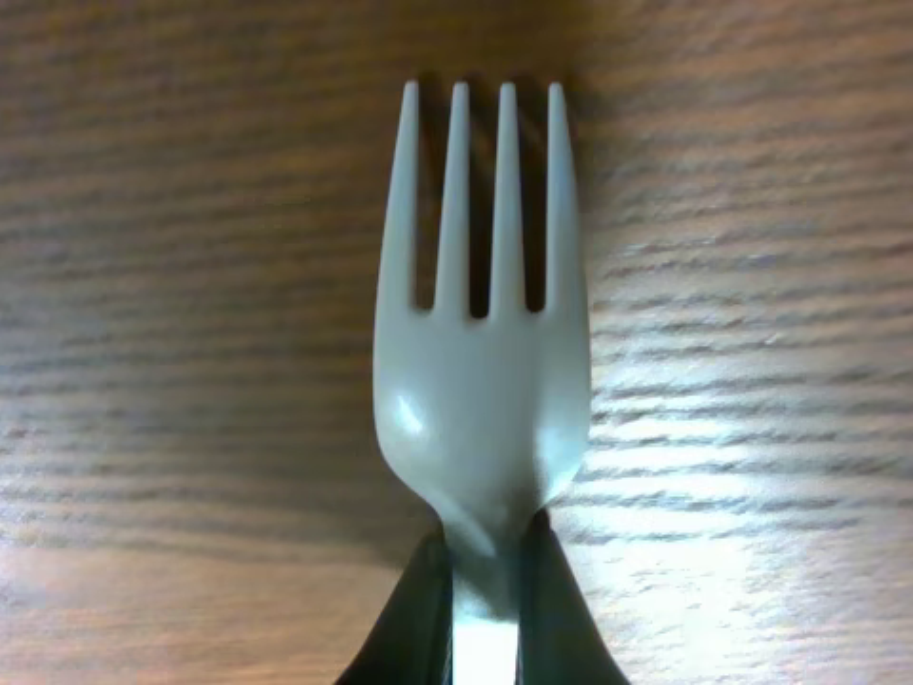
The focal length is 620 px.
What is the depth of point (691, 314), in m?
0.08
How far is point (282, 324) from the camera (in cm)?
8.1
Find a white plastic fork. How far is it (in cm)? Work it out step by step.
Location: (482, 379)
Edge pixels: (373, 383), (588, 383)
Apparent size = 588 − 373 = 215 px
Physical size ≈ 2.7 cm
Distance from the camera = focal length × physical size / apparent size = 620 × 2.7 / 215 = 7.8 cm
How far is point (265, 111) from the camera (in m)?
0.07
